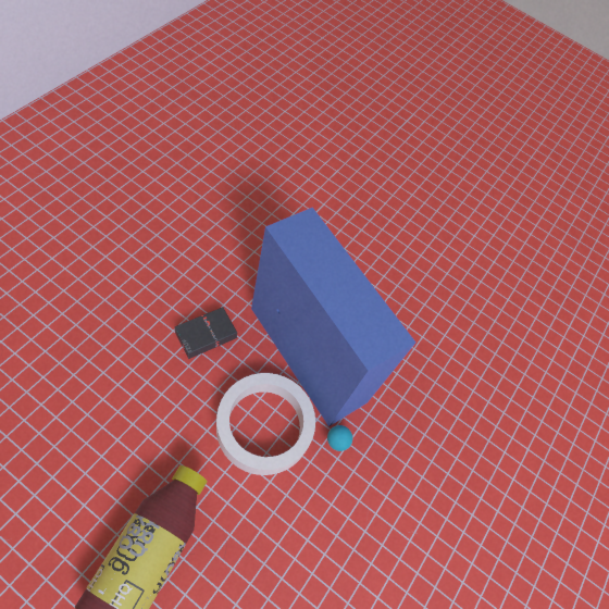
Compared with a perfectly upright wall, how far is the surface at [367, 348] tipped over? 90 degrees
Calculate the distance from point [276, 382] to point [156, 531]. 18.5 centimeters
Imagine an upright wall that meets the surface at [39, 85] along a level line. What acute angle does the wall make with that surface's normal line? 90 degrees
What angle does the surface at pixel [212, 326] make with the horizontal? 0 degrees
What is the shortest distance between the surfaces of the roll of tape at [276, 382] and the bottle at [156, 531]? 3.4 centimeters
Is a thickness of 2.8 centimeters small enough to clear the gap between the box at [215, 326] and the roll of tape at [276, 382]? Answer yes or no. yes
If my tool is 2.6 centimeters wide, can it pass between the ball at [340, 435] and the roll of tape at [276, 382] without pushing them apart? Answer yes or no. no
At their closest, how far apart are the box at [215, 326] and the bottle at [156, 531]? 12.1 centimeters
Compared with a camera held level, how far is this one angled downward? 59 degrees
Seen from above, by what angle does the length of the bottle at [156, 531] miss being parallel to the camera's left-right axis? 63 degrees
